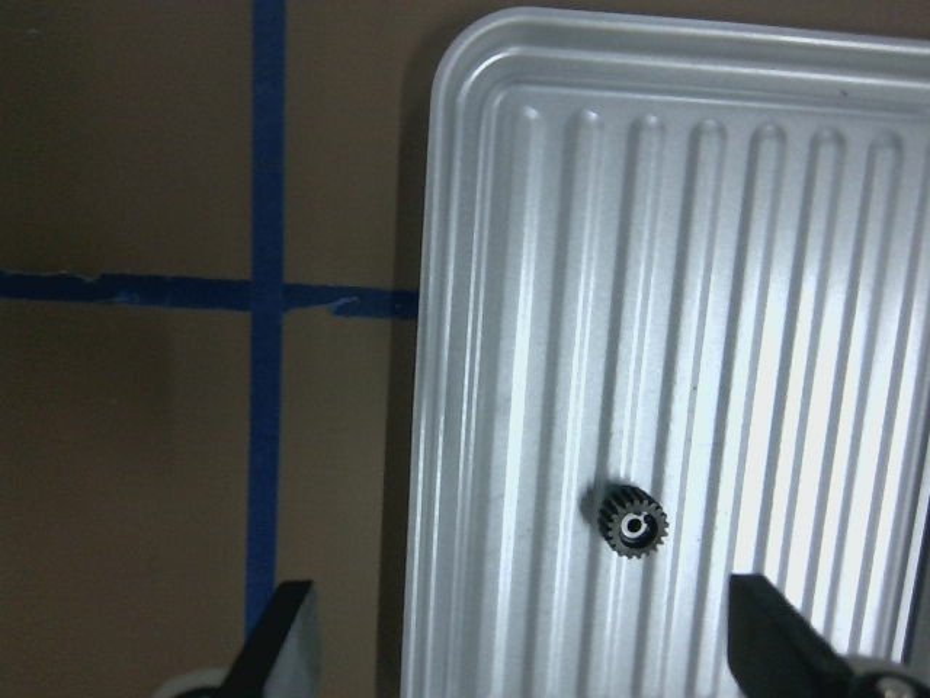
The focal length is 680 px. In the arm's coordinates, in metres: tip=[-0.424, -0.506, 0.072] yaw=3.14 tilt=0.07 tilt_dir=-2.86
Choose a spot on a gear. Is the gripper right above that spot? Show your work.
Gear: pixel (631, 516)
Where the gripper would land: (489, 499)
Error right in the picture ≈ 0.046 m
Error up in the picture ≈ -0.006 m
Picture right, in the arm's axes = (cos(yaw), sin(yaw)) = (cos(3.14), sin(3.14)) = (-1.000, 0.002)
Picture up, in the arm's axes = (-sin(yaw), cos(yaw)) = (-0.002, -1.000)
Move = error right × picture right + error up × picture up = 0.046 × (-1.000, 0.002) + (-0.006) × (-0.002, -1.000) = (-0.046, 0.006) m
New position = tip + move = (-0.424, -0.506) + (-0.046, 0.006) = (-0.470, -0.500) m
Length of the move = √((-0.046)² + 0.006²) = 0.046 m
Lined up (within 0.02 m)? 0.046 ≥ 0.02, so no
